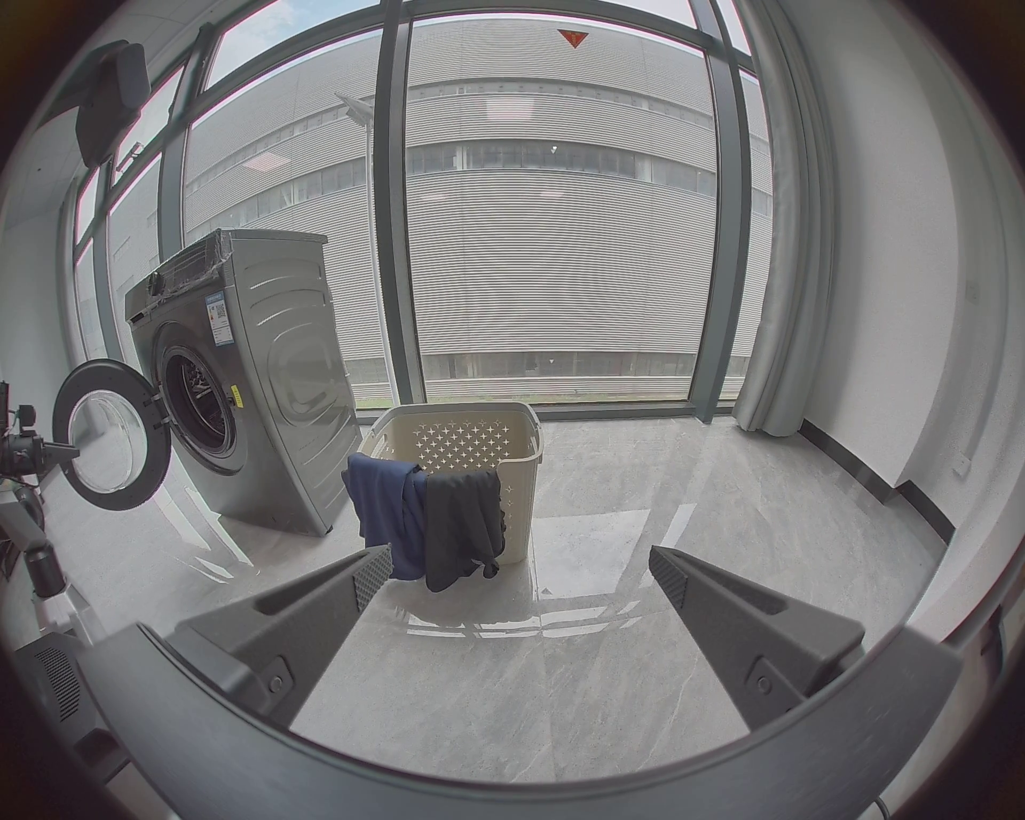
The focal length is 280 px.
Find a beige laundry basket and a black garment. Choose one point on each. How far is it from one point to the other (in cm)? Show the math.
Beige laundry basket: pixel (457, 436), depth ≈ 74.3 cm
Black garment: pixel (464, 517), depth ≈ 50.0 cm
Offset across the image ≈ 14.2 cm
Depth offset = 74.3 − 50.0 = 24.3 cm
Distance = √(offset across the image² + depth offset²) = √(14.2² + 24.3²) = 28.1 cm
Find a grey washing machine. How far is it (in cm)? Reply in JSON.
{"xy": [275, 457], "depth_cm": 53.9}
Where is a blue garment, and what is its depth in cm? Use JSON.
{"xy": [386, 491], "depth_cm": 46.5}
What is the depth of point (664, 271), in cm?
110.1
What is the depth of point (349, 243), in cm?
96.9
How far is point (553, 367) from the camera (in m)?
1.312
